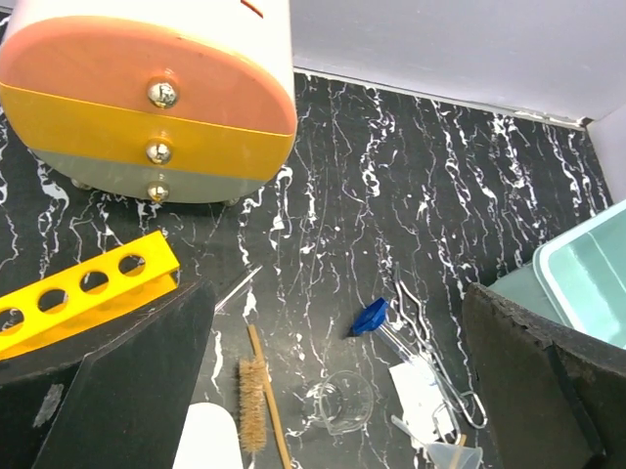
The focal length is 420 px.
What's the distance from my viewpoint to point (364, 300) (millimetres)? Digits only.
536
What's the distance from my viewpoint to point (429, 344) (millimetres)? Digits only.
541
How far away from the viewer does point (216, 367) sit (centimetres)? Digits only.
45.2
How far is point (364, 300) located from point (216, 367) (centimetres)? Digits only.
19.5
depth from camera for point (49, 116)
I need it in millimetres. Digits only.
342
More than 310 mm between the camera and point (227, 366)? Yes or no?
yes
